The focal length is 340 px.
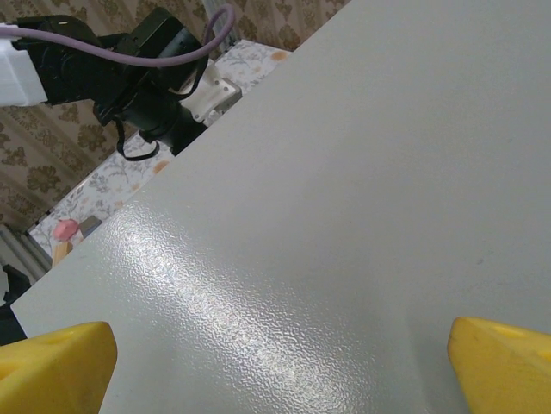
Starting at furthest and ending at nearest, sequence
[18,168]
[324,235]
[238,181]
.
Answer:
1. [18,168]
2. [238,181]
3. [324,235]

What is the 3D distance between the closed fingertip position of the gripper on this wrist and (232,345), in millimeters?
57

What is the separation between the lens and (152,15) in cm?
35.6

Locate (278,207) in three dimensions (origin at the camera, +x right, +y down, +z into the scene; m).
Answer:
(0.000, 0.000, 0.174)

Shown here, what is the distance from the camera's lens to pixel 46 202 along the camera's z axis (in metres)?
0.78

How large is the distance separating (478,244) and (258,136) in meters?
0.13

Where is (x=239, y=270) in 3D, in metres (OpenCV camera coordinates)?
(-0.018, 0.030, 0.159)

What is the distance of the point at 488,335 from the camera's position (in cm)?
7.7

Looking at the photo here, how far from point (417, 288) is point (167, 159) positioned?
673mm

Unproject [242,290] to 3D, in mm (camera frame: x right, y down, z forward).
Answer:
(-16, 38, 154)

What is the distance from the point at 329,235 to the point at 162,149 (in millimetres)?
665

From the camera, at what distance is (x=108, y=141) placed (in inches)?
32.93

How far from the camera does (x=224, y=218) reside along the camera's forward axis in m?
0.18

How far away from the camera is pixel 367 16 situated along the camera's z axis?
0.814 feet

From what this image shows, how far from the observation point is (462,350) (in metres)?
0.09

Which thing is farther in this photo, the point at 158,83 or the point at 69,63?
the point at 158,83

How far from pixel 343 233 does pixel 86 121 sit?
0.81 metres

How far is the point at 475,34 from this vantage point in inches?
8.36

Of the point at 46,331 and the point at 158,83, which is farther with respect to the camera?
the point at 158,83

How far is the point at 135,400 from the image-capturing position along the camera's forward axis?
13.8 centimetres

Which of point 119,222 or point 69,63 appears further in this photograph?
point 69,63

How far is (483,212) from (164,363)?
0.15 m

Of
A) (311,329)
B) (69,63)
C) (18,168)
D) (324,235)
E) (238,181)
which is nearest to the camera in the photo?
(311,329)

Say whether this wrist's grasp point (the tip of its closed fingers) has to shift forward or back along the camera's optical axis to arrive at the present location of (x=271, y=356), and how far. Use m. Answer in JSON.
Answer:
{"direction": "forward", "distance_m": 0.043}

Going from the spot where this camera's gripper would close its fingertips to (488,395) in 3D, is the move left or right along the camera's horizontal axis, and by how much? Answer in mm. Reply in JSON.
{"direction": "right", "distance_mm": 48}

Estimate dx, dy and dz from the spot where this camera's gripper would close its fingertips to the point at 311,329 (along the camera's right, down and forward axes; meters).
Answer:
(0.012, 0.015, 0.045)

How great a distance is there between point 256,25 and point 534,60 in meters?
0.82
